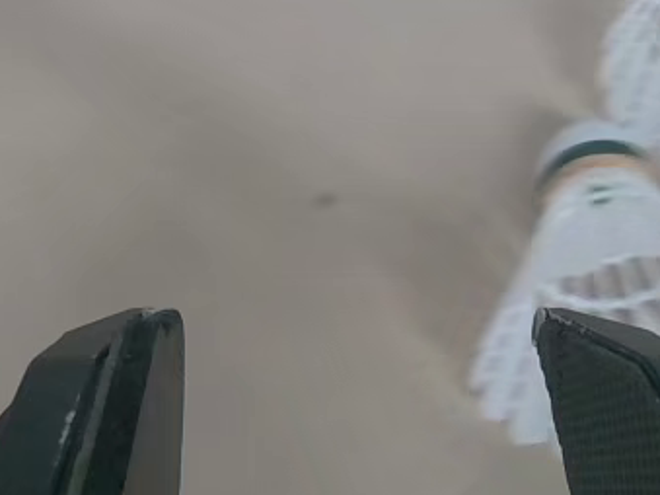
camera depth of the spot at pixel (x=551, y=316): 10.3 cm
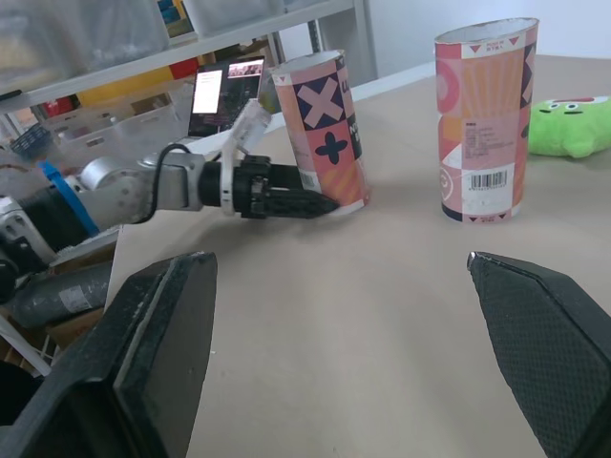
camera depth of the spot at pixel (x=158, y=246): 41.3 cm
